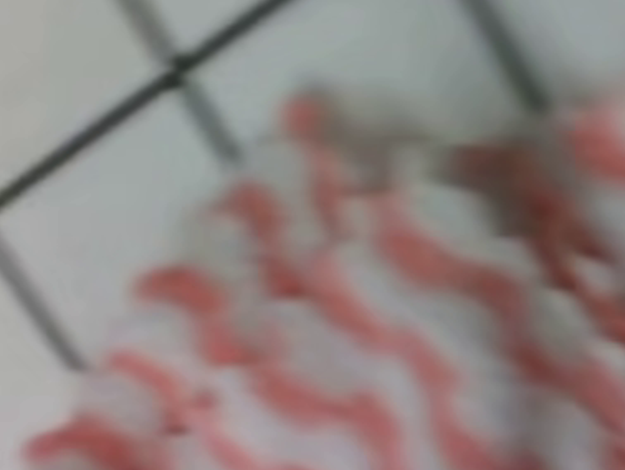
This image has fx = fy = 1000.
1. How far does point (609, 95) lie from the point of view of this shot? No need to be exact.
5 in
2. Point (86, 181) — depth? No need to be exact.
6 in
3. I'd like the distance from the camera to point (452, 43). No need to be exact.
5 in
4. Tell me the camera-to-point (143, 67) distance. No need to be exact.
5 in
